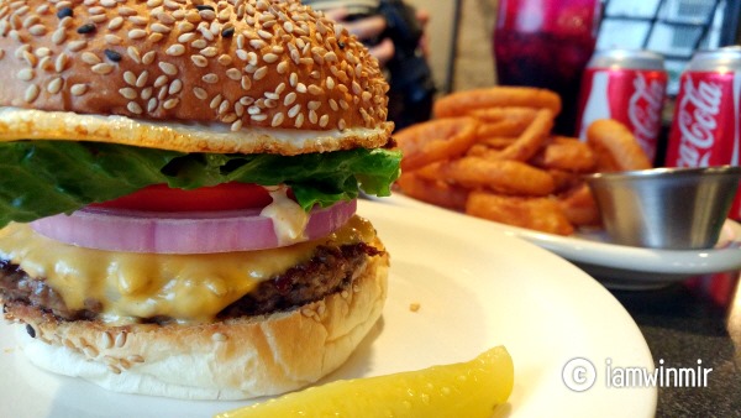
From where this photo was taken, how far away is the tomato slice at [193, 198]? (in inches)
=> 10.1 inches
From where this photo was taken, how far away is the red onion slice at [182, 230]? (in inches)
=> 9.9 inches
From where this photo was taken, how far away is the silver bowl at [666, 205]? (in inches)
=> 14.7 inches
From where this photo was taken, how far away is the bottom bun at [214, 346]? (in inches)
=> 10.0 inches
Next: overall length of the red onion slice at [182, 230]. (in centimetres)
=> 9.7 centimetres
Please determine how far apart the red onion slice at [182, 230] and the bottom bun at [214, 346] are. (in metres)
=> 0.037 metres
